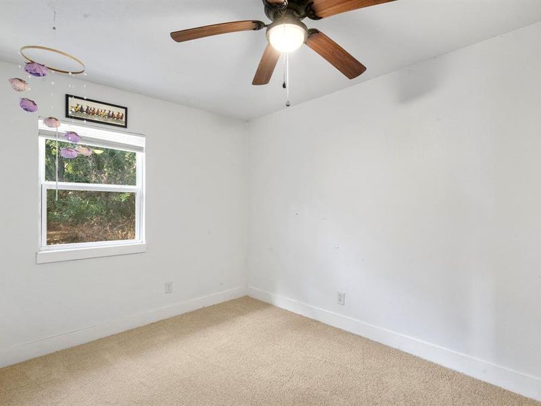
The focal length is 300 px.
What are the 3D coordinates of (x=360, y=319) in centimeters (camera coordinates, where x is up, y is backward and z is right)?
(-110, -282, 85)

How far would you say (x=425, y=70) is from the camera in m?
2.41

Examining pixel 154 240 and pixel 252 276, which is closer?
pixel 154 240

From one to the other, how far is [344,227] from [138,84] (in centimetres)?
240

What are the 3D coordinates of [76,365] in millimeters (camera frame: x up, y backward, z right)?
(-1257, -2324, -1509)

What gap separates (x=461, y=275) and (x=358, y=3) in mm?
1976

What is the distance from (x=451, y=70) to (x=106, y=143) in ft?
9.96

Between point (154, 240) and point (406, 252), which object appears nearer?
point (406, 252)

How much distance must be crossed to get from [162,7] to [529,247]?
8.94 feet

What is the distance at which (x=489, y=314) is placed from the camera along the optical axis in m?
2.10

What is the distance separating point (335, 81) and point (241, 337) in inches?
99.6

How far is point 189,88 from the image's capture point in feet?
9.55

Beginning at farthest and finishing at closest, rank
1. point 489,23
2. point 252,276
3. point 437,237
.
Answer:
point 252,276 → point 437,237 → point 489,23

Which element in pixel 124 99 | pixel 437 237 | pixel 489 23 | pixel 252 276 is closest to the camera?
pixel 489 23

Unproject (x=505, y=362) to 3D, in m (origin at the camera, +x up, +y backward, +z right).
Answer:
(-1.08, -2.03, 1.60)

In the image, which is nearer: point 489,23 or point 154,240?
point 489,23

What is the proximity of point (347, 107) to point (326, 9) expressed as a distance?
1.57m

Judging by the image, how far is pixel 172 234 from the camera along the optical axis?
3.33 metres

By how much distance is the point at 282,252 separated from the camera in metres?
3.59

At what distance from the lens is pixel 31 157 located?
8.01 ft

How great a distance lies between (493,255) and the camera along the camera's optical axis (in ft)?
6.85

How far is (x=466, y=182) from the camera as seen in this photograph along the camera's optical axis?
220 centimetres

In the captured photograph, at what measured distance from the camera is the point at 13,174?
2.36m
